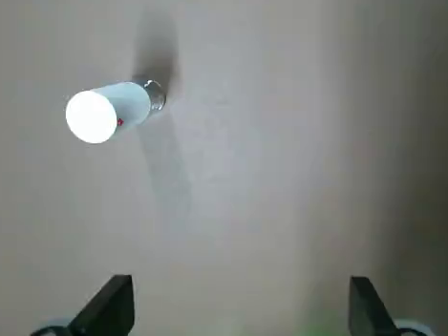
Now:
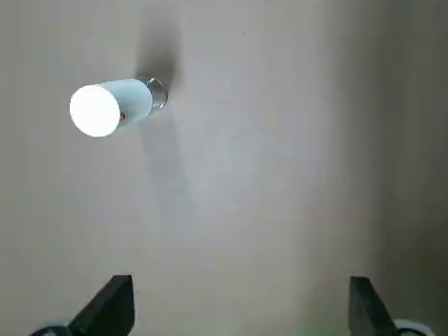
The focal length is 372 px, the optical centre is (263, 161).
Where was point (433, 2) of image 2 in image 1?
[436, 1]
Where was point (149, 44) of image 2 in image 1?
[147, 45]
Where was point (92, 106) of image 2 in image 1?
[89, 113]
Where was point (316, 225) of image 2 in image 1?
[317, 227]
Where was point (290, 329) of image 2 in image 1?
[291, 329]
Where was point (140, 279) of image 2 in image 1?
[140, 278]
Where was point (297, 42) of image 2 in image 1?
[297, 42]
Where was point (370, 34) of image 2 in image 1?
[371, 34]
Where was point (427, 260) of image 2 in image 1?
[428, 260]
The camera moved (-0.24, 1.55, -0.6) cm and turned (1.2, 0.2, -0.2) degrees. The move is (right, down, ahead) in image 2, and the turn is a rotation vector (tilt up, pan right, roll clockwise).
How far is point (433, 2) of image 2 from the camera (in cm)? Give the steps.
In image 1: (436, 1)
Lens distortion: small
Without the rotation = (436, 1) rotated by (-1.2, -0.2, 0.2) degrees = (433, 11)
Shift in y = 11 − 2 = 9 px, too small to triangulate
Depth ≈ 52.8 cm
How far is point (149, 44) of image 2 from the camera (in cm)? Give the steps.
In image 1: (147, 45)
Lens distortion: small
Without the rotation = (147, 45) rotated by (-1.2, -0.2, 0.2) degrees = (147, 53)
Shift in y = 53 − 44 = 9 px, too small to triangulate
Depth ≈ 56.2 cm
